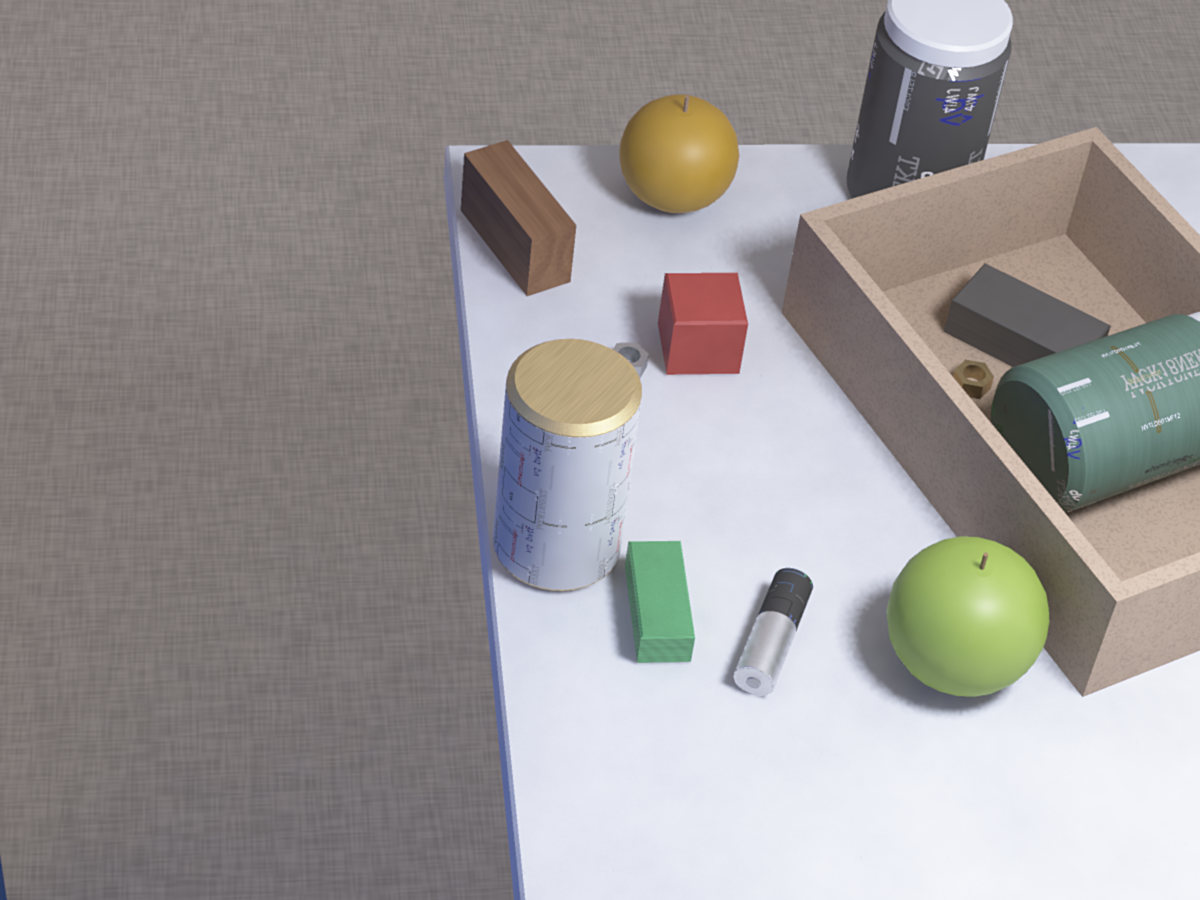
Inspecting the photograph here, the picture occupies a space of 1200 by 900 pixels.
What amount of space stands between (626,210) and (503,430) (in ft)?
0.96

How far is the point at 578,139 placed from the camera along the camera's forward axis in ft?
9.24

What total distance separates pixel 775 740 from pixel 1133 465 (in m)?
0.25

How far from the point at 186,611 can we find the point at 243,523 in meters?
0.12

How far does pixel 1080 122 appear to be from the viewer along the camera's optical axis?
9.551ft

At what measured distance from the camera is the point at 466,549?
94.37 inches

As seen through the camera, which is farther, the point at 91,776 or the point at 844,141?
the point at 844,141

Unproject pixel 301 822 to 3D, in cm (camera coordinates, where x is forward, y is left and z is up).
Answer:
(217.3, 25.2, -31.5)

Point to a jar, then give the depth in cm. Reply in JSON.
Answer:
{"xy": [929, 90], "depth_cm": 143.8}

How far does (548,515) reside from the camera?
1.26 metres

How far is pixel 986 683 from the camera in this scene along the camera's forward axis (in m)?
1.25

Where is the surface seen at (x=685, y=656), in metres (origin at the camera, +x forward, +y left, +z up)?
(1.277, -0.042, -0.103)

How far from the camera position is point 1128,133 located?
2905 mm

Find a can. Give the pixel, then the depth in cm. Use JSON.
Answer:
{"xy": [565, 463], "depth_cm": 123.3}

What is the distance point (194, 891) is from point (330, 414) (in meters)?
0.56

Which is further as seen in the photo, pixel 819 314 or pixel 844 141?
pixel 844 141

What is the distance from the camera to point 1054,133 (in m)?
2.89

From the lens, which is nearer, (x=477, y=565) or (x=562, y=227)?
(x=562, y=227)

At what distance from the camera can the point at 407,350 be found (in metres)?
2.57
